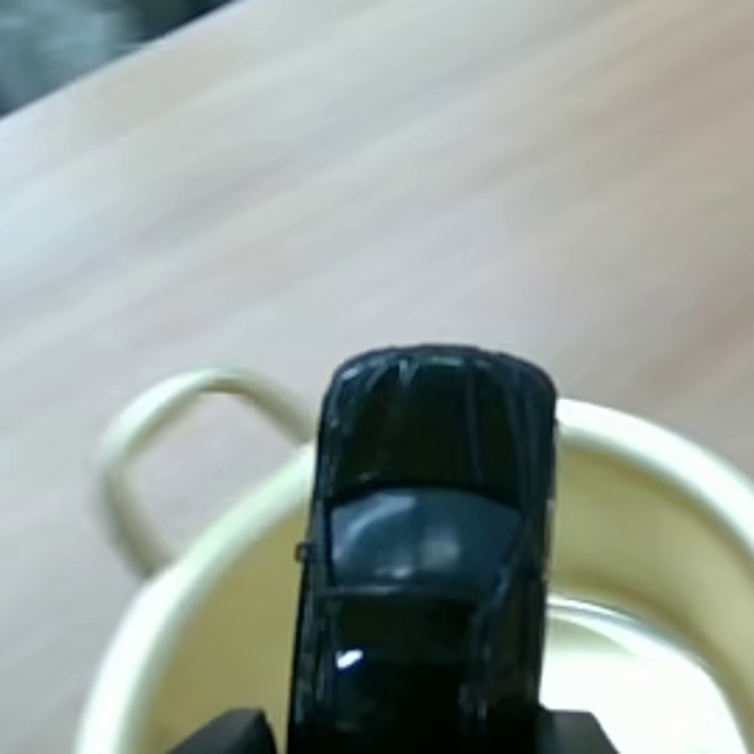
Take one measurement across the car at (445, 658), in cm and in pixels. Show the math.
Real size: about 2.6 cm
Endpoints: (293, 651), (539, 663)
Size in pixels = sqrt((539 - 293)^2 + (663 - 651)^2) = 246 px
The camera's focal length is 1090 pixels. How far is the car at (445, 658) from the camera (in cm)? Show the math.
Distance from the camera = focal length * real size / size in pixels = 1090 * 2.6 / 246 = 11.5 cm
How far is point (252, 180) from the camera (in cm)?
43.7
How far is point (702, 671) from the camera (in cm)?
28.1
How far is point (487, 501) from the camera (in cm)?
11.6
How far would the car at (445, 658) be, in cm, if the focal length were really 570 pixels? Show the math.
Distance from the camera = focal length * real size / size in pixels = 570 * 2.6 / 246 = 6.0 cm
